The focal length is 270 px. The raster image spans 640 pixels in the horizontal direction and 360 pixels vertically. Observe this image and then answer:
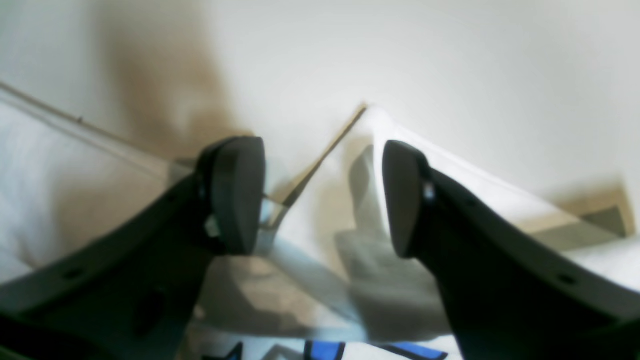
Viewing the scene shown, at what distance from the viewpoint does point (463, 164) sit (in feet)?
0.45

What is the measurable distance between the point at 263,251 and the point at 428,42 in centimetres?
12.7

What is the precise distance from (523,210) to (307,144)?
0.12 metres

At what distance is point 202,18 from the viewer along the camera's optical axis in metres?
0.12

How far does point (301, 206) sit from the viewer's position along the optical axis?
0.432 ft

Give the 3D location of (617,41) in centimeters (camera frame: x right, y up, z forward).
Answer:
(15.6, 7.3, 14.0)

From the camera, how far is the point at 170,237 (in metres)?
0.07

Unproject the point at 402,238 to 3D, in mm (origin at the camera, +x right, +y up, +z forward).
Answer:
(27, -20, 92)

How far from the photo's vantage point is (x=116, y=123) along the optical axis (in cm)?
12.1

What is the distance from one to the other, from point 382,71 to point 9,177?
0.571ft

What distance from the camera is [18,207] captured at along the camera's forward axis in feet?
0.39

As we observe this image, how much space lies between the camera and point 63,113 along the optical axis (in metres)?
0.12

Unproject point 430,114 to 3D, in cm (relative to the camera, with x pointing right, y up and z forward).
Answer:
(5.4, 3.2, 13.4)

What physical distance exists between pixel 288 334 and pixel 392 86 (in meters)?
0.13

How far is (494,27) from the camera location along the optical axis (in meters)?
0.13

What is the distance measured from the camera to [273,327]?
13.4 centimetres

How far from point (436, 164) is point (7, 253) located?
0.668 feet

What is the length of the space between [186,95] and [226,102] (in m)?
0.02
